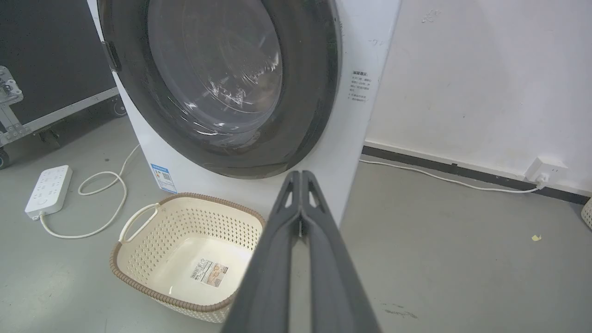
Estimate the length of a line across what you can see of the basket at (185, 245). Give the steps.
True span ≈ 25.4 cm
Opposite edges: (161, 303), (206, 196)
Span in pixels = √((206 - 161)² + (303 - 196)²) = 116 px
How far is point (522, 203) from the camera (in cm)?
81.7
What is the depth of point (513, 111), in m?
0.742
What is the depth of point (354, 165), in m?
0.443
